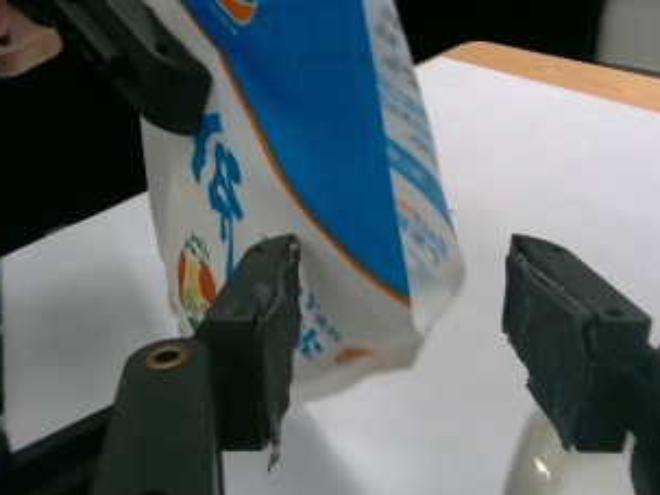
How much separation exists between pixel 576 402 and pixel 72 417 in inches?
11.08

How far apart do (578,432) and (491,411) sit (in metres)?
0.158

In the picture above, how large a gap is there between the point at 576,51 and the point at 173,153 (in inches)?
73.61

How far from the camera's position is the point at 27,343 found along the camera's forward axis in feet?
1.090

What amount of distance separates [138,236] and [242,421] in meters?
0.360

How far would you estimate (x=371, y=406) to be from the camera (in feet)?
0.770

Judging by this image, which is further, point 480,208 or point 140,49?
point 480,208

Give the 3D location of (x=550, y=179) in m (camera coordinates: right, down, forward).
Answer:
(0.160, -0.049, 0.332)

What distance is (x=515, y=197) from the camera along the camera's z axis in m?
0.326

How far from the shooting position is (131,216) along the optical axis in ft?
1.405

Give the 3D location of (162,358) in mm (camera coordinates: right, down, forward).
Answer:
(-24, 16, 70)

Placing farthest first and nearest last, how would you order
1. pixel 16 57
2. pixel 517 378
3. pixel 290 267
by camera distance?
pixel 517 378 → pixel 16 57 → pixel 290 267

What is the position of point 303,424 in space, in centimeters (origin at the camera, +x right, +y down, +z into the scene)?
(-1.2, 8.8, 23.7)

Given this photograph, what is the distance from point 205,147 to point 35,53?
0.110 metres

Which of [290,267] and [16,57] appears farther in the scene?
[16,57]

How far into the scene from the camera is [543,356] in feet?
0.266

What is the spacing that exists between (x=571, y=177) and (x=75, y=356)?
1.167 ft

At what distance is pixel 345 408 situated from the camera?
0.780 ft

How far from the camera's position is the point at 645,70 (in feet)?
5.047

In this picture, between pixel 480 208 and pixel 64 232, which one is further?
pixel 64 232

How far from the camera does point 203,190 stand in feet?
0.488

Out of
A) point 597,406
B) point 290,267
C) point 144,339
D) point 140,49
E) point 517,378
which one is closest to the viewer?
point 597,406

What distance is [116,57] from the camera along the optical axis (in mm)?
131
